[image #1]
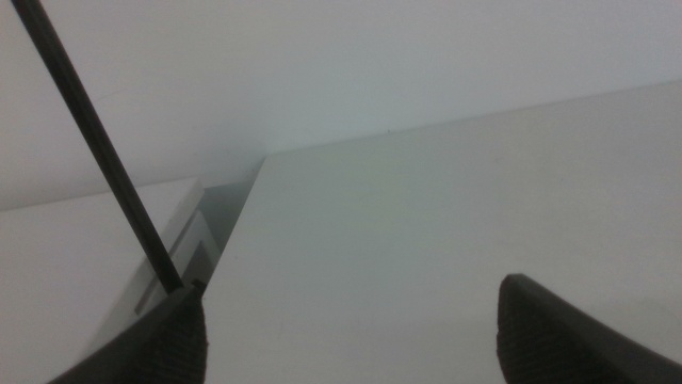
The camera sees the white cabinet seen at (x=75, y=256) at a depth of fifty-five centimetres.
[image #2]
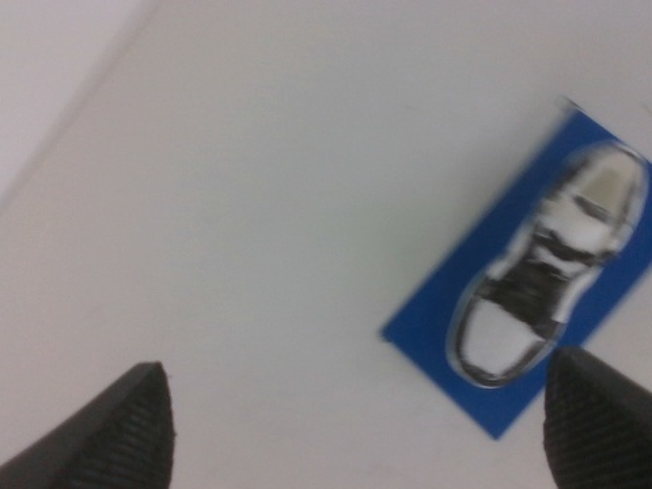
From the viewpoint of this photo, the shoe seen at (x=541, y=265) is thirty-three centimetres away.
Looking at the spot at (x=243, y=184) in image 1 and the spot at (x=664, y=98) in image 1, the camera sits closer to the spot at (x=664, y=98) in image 1.
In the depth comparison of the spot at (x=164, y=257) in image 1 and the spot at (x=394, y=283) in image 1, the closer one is the spot at (x=394, y=283) in image 1.
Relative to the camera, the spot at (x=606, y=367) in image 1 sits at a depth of eight centimetres.
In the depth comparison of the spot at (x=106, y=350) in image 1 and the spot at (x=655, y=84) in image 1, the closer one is the spot at (x=106, y=350) in image 1.
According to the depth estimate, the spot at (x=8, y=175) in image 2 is forty-eight centimetres from the camera.
